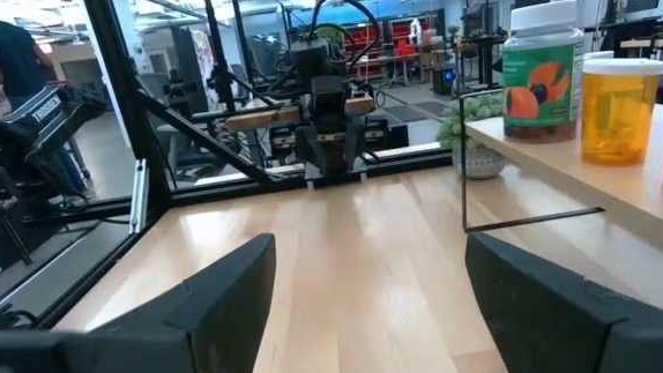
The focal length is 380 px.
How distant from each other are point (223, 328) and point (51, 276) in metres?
0.621

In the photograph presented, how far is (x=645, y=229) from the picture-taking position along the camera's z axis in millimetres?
193

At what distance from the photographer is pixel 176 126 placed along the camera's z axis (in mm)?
717

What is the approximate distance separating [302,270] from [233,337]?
0.389 metres

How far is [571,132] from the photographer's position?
32.5cm

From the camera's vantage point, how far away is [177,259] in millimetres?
545

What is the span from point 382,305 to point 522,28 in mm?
280

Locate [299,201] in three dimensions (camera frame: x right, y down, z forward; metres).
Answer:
(-0.057, 0.028, 0.689)

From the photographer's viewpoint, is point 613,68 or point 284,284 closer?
point 613,68

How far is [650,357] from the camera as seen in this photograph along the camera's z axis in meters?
0.051

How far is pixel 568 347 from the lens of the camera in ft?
0.221

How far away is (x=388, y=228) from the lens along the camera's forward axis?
0.531 meters

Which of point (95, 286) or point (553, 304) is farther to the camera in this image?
point (95, 286)

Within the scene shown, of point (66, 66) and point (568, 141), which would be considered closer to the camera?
point (568, 141)

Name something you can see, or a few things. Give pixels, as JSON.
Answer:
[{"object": "person", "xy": [9, 50]}]

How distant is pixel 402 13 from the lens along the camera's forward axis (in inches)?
168.98

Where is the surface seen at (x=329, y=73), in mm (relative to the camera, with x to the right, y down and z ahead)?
(-2, -175, 584)

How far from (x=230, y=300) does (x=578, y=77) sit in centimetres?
35.0
